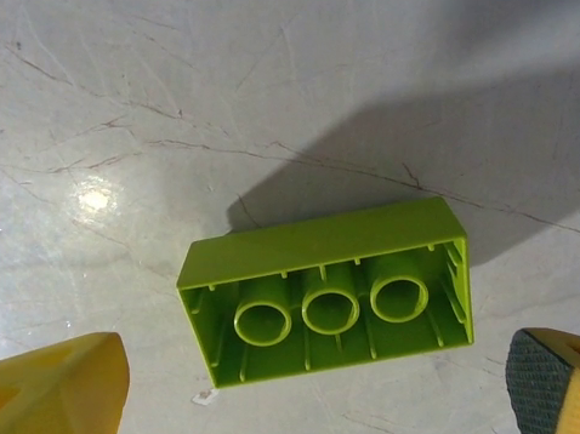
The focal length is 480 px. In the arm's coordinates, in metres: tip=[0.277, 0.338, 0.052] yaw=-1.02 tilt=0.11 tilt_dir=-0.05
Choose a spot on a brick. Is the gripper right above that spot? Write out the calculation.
Brick: at (329, 291)
Going straight down, the gripper lands at: (313, 303)
Offset right in the picture ≈ 0.003 m
Offset up in the picture ≈ 0.004 m
Picture right, in the arm's axes = (cos(yaw), sin(yaw)) = (cos(-1.02), sin(-1.02)) = (0.523, -0.852)
Picture up, in the arm's axes = (-sin(yaw), cos(yaw)) = (0.852, 0.523)
Move = offset right × picture right + offset up × picture up = 0.003 × (0.523, -0.852) + 0.004 × (0.852, 0.523) = (0.005, 0.000) m
Goal = tip + move = (0.277, 0.338) + (0.005, 0.000) = (0.282, 0.338) m
Length of the move = √(0.005² + 0.000²) = 0.005 m
Lined up (within 0.02 m)? 0.005 < 0.02, so yes
